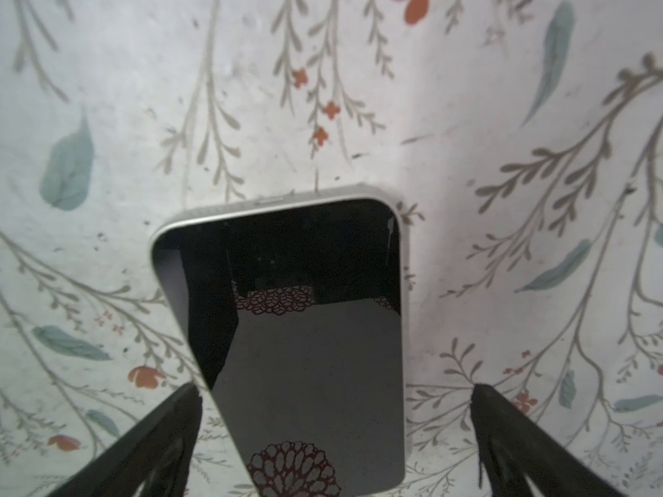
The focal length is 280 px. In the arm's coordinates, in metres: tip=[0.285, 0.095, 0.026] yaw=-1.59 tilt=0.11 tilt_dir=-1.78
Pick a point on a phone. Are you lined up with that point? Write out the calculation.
Phone: at (281, 278)
Going straight down, the gripper lands at: (335, 366)
Offset right in the image ≈ -0.018 m
Offset up in the image ≈ 0.039 m
Image right, in the arm's axes = (cos(yaw), sin(yaw)) = (cos(-1.59), sin(-1.59)) = (-0.019, -1.000)
Image up, in the arm's axes = (-sin(yaw), cos(yaw)) = (1.000, -0.019)
Move = offset right * image right + offset up * image up = -0.018 * (-0.019, -1.000) + 0.039 * (1.000, -0.019) = (0.039, 0.017) m
New position = tip + move = (0.285, 0.095) + (0.039, 0.017) = (0.324, 0.112) m
Length of the move = sqrt(0.039^2 + 0.017^2) = 0.043 m
Lined up (within 0.02 m)? 0.043 >= 0.02, so no
